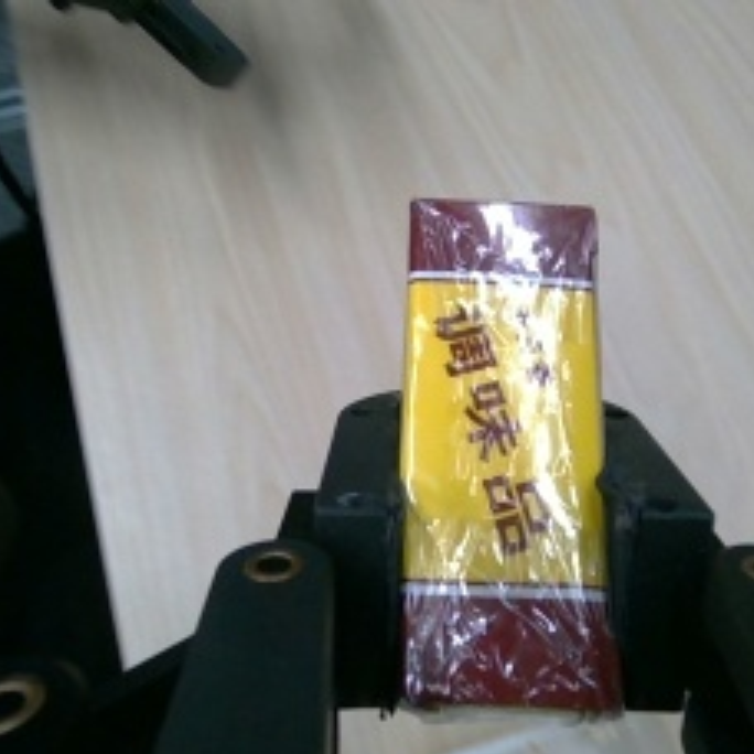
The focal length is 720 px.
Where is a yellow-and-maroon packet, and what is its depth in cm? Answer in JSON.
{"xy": [510, 643], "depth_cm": 7.7}
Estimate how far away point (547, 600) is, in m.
0.08
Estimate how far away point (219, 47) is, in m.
0.28
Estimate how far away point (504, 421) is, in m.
0.09
